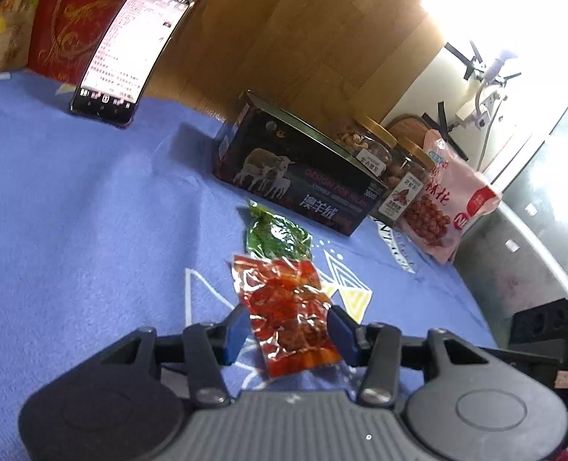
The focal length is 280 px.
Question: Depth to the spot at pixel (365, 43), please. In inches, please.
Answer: In this image, the depth of the spot at pixel (365, 43) is roughly 15.8 inches.

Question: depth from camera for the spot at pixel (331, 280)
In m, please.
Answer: The spot at pixel (331, 280) has a depth from the camera of 0.260 meters.

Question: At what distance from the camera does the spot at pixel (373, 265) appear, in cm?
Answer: Relative to the camera, the spot at pixel (373, 265) sits at a depth of 33.6 centimeters.

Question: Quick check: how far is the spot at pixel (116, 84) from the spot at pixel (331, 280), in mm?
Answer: The spot at pixel (116, 84) and the spot at pixel (331, 280) are 297 millimeters apart.

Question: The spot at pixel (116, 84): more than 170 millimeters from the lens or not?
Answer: yes

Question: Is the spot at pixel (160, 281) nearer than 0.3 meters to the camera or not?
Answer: yes

